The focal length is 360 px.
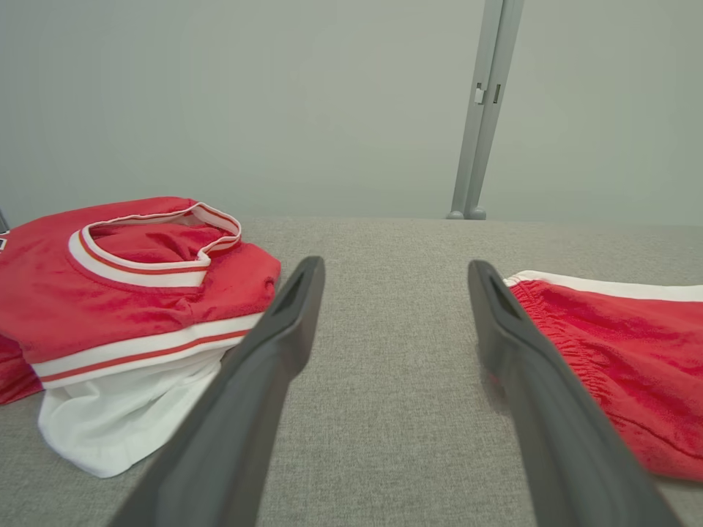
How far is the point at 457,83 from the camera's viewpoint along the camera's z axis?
0.603 metres

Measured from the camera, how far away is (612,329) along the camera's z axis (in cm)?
22.2

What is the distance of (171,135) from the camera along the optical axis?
0.646 metres

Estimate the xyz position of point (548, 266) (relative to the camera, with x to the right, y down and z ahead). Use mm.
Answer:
(193, 3, 338)

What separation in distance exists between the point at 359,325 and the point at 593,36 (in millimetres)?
677

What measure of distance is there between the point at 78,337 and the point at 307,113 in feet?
1.748

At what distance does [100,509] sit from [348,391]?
0.427 feet

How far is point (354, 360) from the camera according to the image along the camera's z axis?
239 mm

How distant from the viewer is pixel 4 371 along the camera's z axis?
20.7 centimetres

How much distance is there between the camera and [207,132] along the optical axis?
2.111ft

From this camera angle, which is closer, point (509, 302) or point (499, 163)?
point (509, 302)

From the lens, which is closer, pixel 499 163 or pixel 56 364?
pixel 56 364

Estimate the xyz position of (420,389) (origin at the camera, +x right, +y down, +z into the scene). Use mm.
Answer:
(43, 78, 221)

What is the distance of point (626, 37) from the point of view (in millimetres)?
567

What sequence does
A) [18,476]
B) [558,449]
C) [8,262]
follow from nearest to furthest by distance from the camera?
[558,449] < [18,476] < [8,262]

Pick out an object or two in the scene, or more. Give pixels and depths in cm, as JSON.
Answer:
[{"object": "grey metal post", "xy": [483, 110], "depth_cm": 63.5}]

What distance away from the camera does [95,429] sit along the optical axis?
0.626 feet

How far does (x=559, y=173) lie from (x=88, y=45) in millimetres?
872
